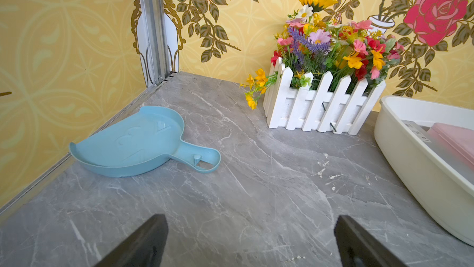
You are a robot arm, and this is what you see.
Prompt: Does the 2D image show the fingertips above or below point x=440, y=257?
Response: above

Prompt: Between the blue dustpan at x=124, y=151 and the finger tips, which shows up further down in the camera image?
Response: the finger tips

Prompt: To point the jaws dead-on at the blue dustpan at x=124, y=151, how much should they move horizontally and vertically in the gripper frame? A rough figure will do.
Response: left: 18 cm, down: 6 cm

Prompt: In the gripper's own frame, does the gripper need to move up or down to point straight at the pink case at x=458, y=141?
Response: down

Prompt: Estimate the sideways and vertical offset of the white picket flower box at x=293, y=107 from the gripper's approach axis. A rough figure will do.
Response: right: 9 cm, down: 4 cm

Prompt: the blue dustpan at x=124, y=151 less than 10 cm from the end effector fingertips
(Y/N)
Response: N

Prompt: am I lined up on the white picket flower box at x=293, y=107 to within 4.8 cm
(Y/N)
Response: N

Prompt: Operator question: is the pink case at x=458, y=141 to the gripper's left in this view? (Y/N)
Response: N

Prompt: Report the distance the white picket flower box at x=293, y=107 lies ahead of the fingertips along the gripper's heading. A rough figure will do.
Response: ~25 cm

